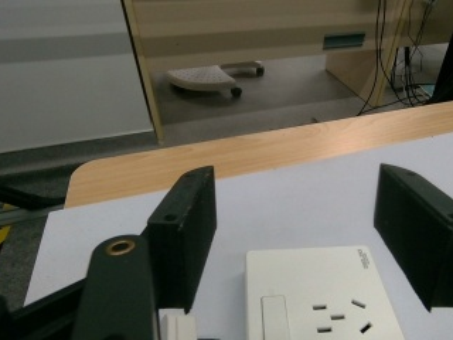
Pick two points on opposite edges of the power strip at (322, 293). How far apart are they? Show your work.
True size: about 8.5 cm
Endpoints: (247, 293), (385, 293)
Size in pixels = 385 - 247 = 138 px
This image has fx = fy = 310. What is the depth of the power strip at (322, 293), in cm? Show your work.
Distance from the camera = focal length * true size / size in pixels = 310 * 8.5 / 138 = 19.1 cm
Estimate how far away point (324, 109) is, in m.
1.678
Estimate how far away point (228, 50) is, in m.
1.300
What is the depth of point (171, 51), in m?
1.233
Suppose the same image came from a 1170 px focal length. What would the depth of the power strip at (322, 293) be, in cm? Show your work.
Distance from the camera = focal length * true size / size in pixels = 1170 * 8.5 / 138 = 72.1 cm
